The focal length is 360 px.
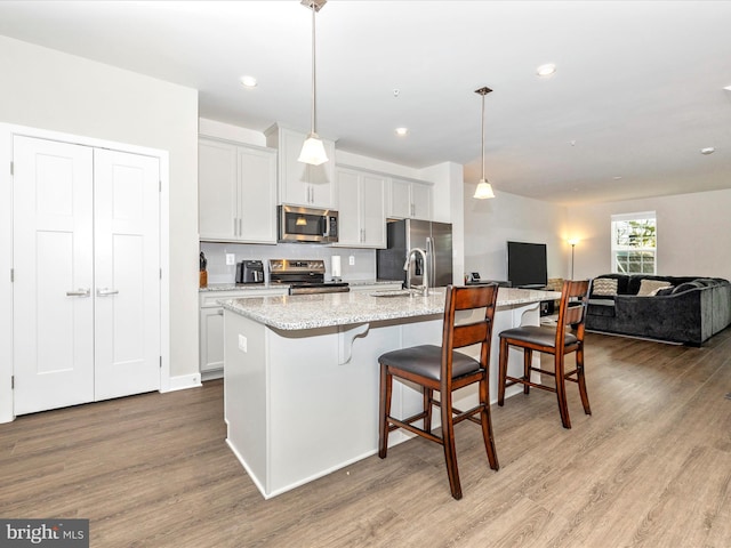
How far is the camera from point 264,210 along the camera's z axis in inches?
157

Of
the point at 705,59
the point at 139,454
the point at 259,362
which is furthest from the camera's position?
the point at 705,59

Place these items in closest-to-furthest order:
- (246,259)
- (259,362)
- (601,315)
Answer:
1. (259,362)
2. (246,259)
3. (601,315)

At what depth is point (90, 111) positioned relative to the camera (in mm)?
2818

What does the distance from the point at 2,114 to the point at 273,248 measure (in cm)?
248

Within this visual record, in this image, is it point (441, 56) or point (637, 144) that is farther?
point (637, 144)

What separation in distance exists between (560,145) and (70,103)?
16.8 feet

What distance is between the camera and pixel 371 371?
211cm

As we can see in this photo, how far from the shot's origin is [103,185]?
113 inches

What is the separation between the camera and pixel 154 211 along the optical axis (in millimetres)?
3082

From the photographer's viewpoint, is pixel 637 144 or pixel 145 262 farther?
pixel 637 144

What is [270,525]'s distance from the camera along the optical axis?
155 centimetres

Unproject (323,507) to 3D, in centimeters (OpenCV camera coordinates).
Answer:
(-19, 107, 166)

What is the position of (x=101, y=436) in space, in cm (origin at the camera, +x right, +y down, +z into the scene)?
(-170, 105, 233)

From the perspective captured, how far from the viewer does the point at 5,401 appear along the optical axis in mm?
2529

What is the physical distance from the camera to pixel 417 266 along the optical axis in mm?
4922

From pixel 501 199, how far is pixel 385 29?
19.1ft

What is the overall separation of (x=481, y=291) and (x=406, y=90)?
227 centimetres

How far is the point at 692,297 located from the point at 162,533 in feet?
20.2

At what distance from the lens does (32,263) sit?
2.62 metres

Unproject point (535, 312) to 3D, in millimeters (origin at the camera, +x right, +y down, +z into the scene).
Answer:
(1485, 335, 3172)

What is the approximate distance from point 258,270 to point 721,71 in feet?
14.6

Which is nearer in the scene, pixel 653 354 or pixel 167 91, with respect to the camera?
pixel 167 91
